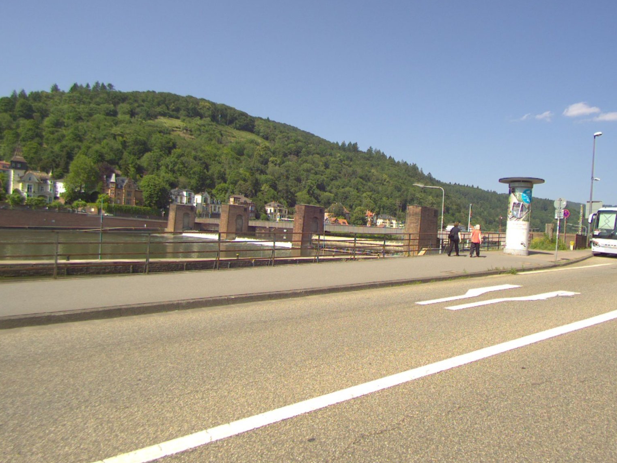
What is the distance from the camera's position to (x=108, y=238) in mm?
9581

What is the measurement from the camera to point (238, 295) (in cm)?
825

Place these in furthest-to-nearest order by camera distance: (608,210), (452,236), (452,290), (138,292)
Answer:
(608,210) > (452,236) > (452,290) > (138,292)

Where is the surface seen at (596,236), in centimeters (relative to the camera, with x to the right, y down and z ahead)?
(2017, 31, 2785)

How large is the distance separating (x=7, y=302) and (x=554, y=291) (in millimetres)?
11718

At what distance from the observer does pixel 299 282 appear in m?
9.75

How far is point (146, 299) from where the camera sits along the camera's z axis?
7.37 metres

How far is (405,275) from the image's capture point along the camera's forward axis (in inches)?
464

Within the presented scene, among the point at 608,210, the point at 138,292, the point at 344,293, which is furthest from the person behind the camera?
the point at 608,210

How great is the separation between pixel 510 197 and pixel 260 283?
756 inches

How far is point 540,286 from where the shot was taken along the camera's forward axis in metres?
11.0

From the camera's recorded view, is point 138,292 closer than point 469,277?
Yes

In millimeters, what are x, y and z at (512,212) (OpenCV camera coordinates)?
(11911, -1080, 23248)

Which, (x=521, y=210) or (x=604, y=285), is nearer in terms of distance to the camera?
(x=604, y=285)

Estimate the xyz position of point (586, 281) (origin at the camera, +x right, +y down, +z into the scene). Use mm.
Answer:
(8651, 1487, 12402)

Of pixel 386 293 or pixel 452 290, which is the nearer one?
pixel 386 293

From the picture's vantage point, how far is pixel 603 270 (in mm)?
16160

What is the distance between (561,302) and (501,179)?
59.0 ft

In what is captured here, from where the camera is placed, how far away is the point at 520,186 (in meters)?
23.0

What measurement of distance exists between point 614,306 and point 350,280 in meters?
5.63

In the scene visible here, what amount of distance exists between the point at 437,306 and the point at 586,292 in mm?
4875

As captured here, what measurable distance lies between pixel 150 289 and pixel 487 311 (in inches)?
255

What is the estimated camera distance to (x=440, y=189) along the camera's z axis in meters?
22.4
